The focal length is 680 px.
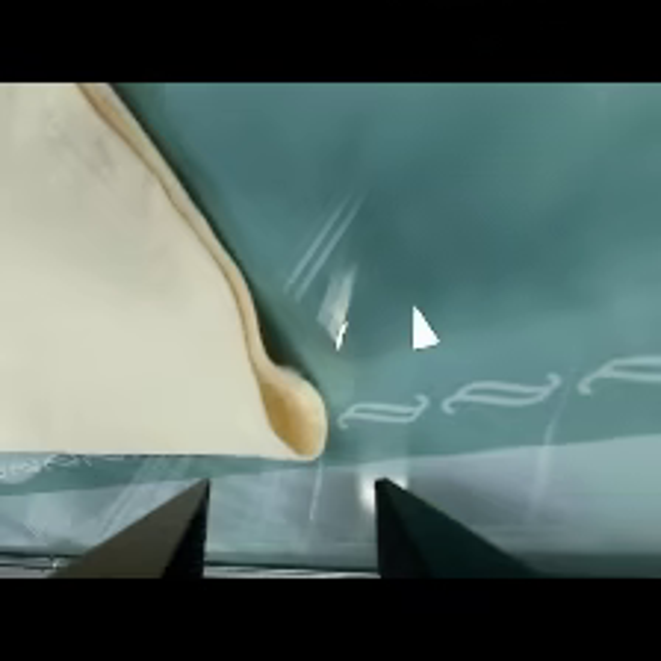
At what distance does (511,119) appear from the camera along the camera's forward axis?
0.145 metres

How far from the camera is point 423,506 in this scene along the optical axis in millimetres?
174

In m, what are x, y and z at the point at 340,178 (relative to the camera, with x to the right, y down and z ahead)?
(0.014, -0.048, 0.171)

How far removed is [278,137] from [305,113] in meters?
0.010

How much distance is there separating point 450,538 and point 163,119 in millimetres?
126

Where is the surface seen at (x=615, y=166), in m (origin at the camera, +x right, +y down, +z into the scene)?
(0.070, -0.043, 0.146)

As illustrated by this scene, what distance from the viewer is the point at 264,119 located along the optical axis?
0.166m

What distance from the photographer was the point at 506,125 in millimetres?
146

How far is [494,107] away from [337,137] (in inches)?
1.44

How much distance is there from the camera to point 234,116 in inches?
6.61

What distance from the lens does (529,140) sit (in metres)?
0.147

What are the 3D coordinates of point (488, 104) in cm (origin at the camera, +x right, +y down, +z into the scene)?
(4.3, -5.6, 14.5)

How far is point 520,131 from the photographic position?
5.76 inches

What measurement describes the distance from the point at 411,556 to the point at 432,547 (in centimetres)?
1.3

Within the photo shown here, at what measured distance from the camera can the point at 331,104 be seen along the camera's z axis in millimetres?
157

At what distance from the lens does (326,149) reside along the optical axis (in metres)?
0.166
